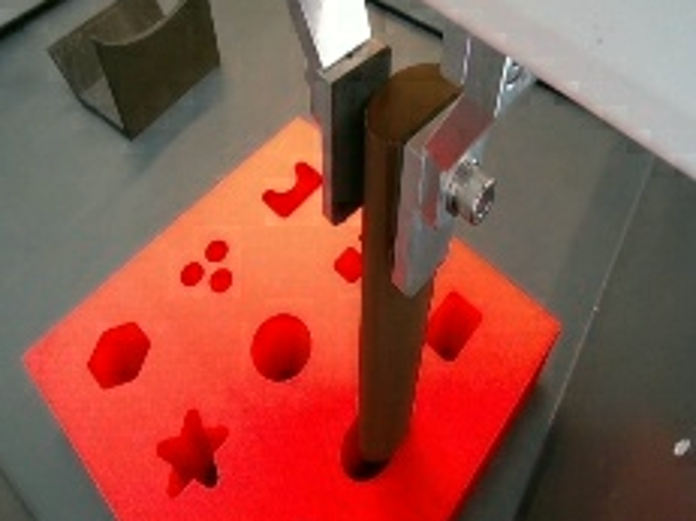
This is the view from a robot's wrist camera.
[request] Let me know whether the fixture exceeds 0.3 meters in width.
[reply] No.
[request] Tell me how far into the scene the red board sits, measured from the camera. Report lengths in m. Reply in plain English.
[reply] As far as I can tell, the red board is 0.248 meters from the camera.
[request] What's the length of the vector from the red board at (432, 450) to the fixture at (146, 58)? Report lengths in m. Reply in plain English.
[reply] The estimated distance from the fixture to the red board is 0.369 meters.
